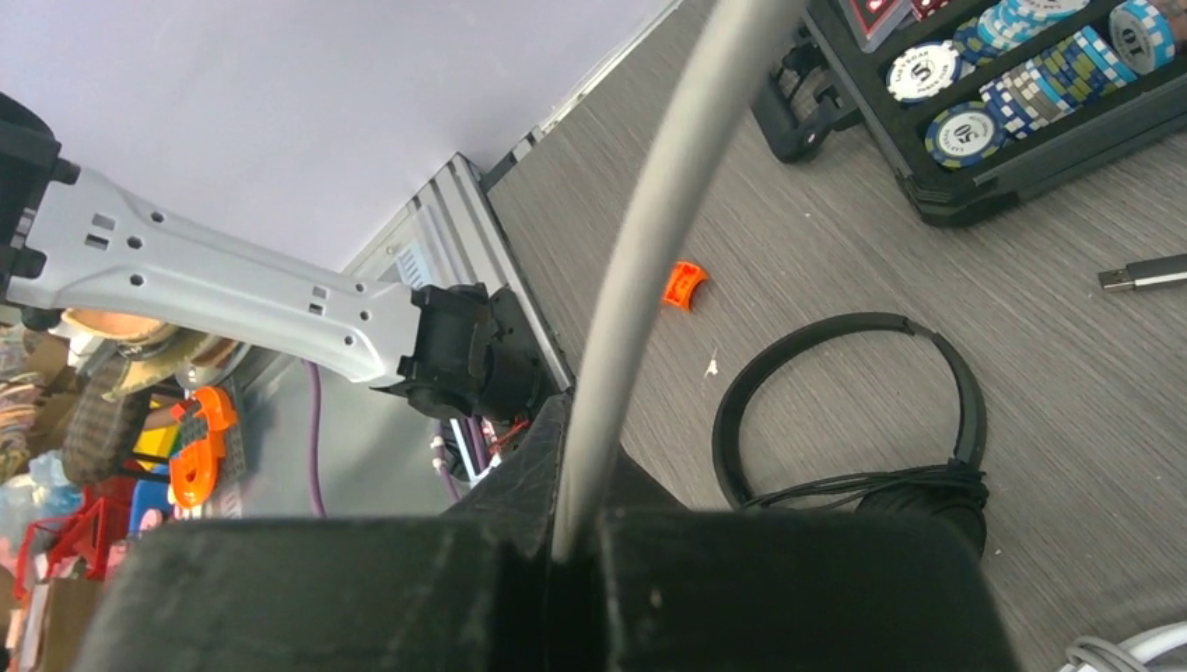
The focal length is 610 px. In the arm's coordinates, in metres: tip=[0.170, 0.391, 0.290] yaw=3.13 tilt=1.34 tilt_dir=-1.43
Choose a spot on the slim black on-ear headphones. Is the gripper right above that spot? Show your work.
Slim black on-ear headphones: pixel (941, 490)
Going straight down, the gripper lands at: (831, 532)
Error right in the image ≈ 0.065 m
Error up in the image ≈ 0.010 m
Image right, in the arm's axes = (cos(yaw), sin(yaw)) = (cos(3.13), sin(3.13)) = (-1.000, 0.012)
Image up, in the arm's axes = (-sin(yaw), cos(yaw)) = (-0.012, -1.000)
Move = error right × image right + error up × image up = 0.065 × (-1.000, 0.012) + 0.010 × (-0.012, -1.000) = (-0.065, -0.009) m
Goal = tip + move = (0.170, 0.391) + (-0.065, -0.009) = (0.105, 0.382) m
Distance to move = √((-0.065)² + (-0.009)²) = 0.066 m
Lined up (within 0.02 m)? 0.066 ≥ 0.02, so no
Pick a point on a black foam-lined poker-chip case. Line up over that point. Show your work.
Black foam-lined poker-chip case: pixel (1114, 125)
Going straight down, the gripper lands at: (831, 532)
Error right in the image ≈ 0.181 m
Error up in the image ≈ 0.179 m
Image right, in the arm's axes = (cos(yaw), sin(yaw)) = (cos(3.13), sin(3.13)) = (-1.000, 0.012)
Image up, in the arm's axes = (-sin(yaw), cos(yaw)) = (-0.012, -1.000)
Move = error right × image right + error up × image up = 0.181 × (-1.000, 0.012) + 0.179 × (-0.012, -1.000) = (-0.183, -0.177) m
Goal = tip + move = (0.170, 0.391) + (-0.183, -0.177) = (-0.013, 0.214) m
Distance to move = √((-0.183)² + (-0.177)²) = 0.255 m
Lined up before the move (within 0.02 m)? 0.255 ≥ 0.02, so no
